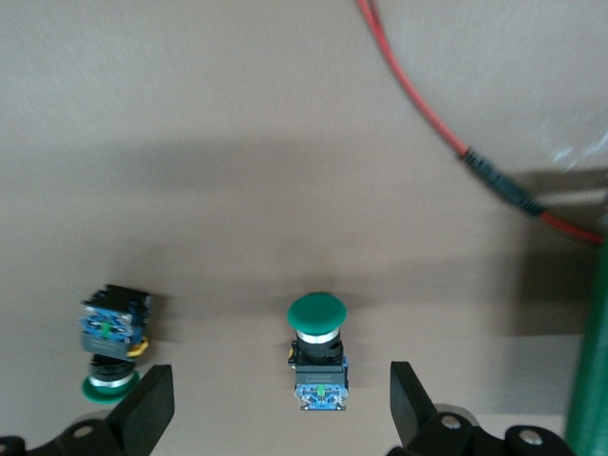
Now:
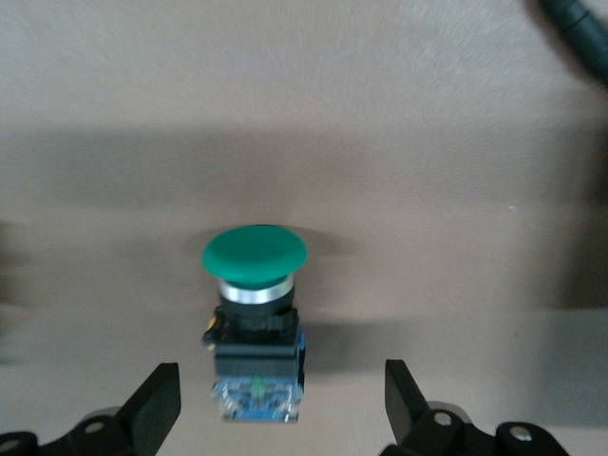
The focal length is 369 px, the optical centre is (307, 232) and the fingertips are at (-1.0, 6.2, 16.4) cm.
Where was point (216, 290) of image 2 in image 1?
[294, 334]
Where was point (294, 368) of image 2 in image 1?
[342, 378]
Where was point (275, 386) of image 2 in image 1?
[331, 389]
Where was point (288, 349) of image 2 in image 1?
[338, 367]
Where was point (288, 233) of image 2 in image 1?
[334, 299]
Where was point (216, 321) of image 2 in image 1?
[294, 351]
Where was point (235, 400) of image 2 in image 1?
[307, 397]
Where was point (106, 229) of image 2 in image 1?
[225, 298]
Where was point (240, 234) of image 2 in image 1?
[307, 301]
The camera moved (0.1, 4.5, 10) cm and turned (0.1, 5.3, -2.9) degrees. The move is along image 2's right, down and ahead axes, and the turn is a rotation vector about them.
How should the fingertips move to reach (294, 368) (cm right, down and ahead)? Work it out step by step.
Match in image 1: (342, 378)
Lens distortion: small, but the point shifts too little to triangulate reliably
Depth: about 14.5 cm
Right of the camera = (x - centre x) * depth / focal length = (294 - 307) * 14.5 / 369 = -0.5 cm
Down from the camera = (y - centre y) * depth / focal length = (368 - 232) * 14.5 / 369 = 5.3 cm
Offset = (right, down, depth) - fingertips = (-0.5, 5.3, 14.5) - (-1.0, 6.2, 16.4) = (0.5, -0.9, -1.9) cm
Is that point where the fingertips would close? maybe
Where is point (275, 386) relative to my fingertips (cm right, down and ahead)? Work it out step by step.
Match in image 1: (331, 389)
Lens distortion: small
Corrected for the turn = (331, 389) rotated by (-0.1, -5.3, 2.9) degrees = (289, 390)
Parallax in x = 289 - 275 = 14 px
Pixels from centre = 289 - 307 = -18 px
Depth = (focal length * move right - pixels from centre * move ahead) / parallax = (369 * 0.1 - (-18) * 10) / 14 = (36.9 - (-180)) / 14 = 216.9 / 14 = 15.5 cm
Right of the camera = (x - centre x) * depth / focal length = (275 - 307) * 15.5 / 369 = -1.3 cm
Down from the camera = (y - centre y) * depth / focal length = (386 - 232) * 15.5 / 369 = 6.5 cm
Offset = (right, down, depth) - fingertips = (-1.3, 6.5, 15.5) - (-1.0, 6.2, 16.4) = (-0.3, 0.3, -0.9) cm
Is that point where the fingertips would close? yes
